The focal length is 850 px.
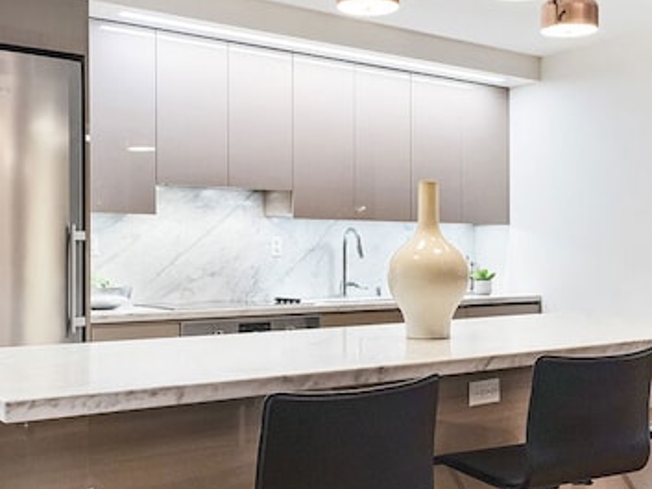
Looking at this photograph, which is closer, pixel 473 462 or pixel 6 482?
pixel 6 482

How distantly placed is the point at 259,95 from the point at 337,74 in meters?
0.56

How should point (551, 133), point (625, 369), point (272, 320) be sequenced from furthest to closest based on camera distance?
point (551, 133), point (272, 320), point (625, 369)

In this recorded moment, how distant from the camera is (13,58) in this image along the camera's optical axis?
3.80m

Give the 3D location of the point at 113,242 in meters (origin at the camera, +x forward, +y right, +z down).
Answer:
(4.70, -1.14, -0.01)

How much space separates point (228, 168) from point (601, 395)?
290 centimetres

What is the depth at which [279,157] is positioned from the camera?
4.87 m

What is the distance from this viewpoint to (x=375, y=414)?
5.70ft

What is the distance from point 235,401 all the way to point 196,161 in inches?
103

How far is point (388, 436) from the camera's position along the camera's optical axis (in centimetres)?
176

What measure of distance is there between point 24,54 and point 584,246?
11.0ft

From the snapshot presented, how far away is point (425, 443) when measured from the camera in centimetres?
185

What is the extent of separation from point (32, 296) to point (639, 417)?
8.63 feet

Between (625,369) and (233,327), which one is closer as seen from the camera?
(625,369)

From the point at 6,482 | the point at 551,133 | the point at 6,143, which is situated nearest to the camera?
the point at 6,482

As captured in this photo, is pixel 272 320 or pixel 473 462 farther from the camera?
pixel 272 320

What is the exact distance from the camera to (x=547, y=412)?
83.8 inches

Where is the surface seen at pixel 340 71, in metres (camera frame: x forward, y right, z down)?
(5.10, 0.09, -1.04)

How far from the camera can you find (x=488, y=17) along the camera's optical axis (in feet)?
15.4

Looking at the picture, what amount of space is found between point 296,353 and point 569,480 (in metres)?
0.79

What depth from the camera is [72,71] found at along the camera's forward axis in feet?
13.0

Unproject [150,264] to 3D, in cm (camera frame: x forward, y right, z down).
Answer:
(480, -97, 11)

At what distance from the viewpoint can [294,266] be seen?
5.32 metres
